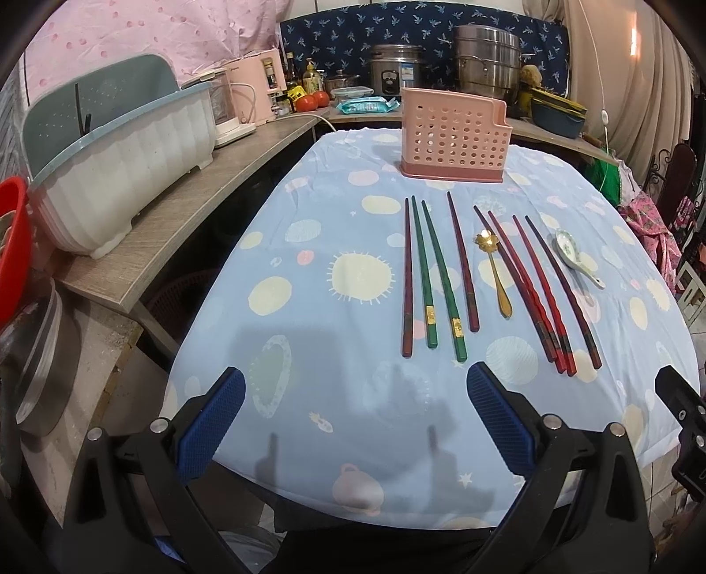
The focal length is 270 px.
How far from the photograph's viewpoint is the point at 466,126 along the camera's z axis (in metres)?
0.34

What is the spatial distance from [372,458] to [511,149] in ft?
2.31

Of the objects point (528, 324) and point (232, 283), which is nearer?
point (528, 324)

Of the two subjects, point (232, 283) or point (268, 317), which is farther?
point (232, 283)

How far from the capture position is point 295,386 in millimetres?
193

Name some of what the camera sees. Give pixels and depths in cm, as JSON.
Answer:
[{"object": "ceramic spoon", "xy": [574, 258], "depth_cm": 25.9}, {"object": "gold spoon", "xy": [497, 278], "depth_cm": 25.2}, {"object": "pink holder", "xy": [455, 135], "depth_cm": 35.2}]

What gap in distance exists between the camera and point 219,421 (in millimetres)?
83

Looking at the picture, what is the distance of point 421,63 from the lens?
0.79 metres

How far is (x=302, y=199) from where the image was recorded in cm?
38.3

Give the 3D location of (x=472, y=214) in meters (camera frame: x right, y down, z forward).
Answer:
(0.159, -0.096, 0.331)

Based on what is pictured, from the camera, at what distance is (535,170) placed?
1.466 feet

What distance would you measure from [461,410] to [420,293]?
0.376 ft

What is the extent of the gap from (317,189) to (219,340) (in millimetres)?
271

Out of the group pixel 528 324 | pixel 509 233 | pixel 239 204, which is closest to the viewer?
pixel 528 324

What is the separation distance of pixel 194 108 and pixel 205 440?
1.742 feet

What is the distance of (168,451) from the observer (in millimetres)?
55

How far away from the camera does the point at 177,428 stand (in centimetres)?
6.3

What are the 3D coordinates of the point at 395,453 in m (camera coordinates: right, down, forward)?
(0.028, 0.111, 0.154)
